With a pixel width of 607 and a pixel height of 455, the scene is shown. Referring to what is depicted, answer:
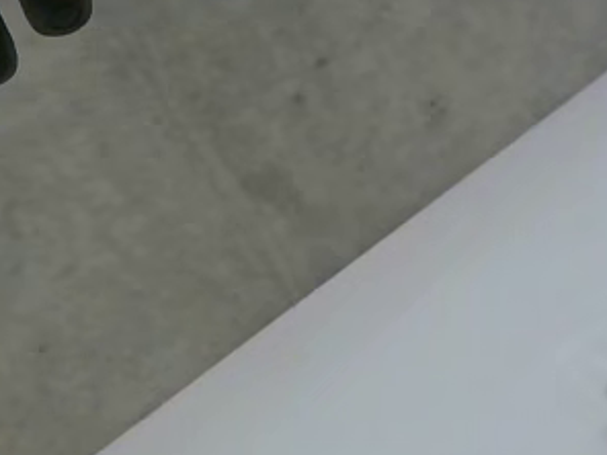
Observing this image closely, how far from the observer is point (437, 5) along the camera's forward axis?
77.8 cm

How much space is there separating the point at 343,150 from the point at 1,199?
30.3 cm

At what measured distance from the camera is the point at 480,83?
0.798 m

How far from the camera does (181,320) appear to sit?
70.2 cm

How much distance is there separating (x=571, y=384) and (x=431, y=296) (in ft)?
0.644

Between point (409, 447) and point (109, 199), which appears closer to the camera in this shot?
point (409, 447)

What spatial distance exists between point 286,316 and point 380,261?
0.321ft

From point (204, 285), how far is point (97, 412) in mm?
142

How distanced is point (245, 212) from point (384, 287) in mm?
153

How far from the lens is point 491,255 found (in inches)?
22.63

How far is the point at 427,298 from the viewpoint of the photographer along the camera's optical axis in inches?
22.54

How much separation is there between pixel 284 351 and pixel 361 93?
26.0cm

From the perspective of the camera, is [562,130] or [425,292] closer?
[425,292]

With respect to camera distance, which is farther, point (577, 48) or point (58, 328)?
point (577, 48)

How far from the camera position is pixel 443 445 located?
395 millimetres

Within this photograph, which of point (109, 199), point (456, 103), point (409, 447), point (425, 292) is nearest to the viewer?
point (409, 447)

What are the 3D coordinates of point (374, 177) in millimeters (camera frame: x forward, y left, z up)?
(762, -66, 46)

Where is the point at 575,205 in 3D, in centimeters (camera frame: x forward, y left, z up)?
(56.7, -19.0, 1.5)

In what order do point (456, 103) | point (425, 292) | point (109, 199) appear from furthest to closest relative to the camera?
1. point (456, 103)
2. point (109, 199)
3. point (425, 292)

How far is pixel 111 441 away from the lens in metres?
0.682

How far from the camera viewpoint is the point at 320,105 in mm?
740

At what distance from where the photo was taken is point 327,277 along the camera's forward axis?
29.44 inches

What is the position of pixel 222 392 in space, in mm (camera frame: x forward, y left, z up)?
(640, 65, -133)
